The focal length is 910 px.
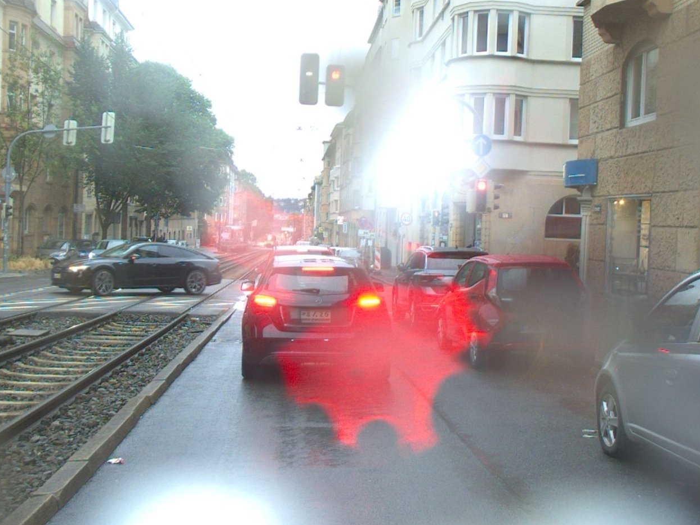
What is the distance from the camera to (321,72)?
24.5m

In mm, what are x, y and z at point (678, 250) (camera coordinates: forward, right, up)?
(16630, 5924, 213)

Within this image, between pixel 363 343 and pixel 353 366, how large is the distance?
271 millimetres

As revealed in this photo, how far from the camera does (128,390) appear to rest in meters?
9.66

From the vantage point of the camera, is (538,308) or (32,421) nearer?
(32,421)

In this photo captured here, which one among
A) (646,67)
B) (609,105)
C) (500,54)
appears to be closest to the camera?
(646,67)

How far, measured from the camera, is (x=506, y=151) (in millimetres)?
36868

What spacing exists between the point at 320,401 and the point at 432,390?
1.27 metres

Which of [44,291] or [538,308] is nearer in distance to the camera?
[538,308]

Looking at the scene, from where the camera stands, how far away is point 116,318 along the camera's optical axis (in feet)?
62.1

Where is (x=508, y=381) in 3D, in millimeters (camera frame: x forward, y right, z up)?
(11713, 2022, -1439)

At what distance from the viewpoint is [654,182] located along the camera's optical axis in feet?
58.0

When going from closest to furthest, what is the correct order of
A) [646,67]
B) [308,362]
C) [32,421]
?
[32,421] → [308,362] → [646,67]

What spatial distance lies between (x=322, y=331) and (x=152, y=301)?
13108 millimetres

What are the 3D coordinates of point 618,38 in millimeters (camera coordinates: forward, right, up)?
(19631, 5744, 4585)

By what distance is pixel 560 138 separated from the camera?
37.5 meters

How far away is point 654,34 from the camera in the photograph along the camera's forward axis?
1799 centimetres

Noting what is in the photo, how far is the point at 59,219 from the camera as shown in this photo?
206 feet

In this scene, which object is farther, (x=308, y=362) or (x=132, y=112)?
(x=132, y=112)

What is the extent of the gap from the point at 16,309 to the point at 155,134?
134 ft

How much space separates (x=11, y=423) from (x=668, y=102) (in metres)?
13.4

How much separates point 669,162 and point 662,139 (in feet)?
1.82

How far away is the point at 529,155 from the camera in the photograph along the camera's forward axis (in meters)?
37.4
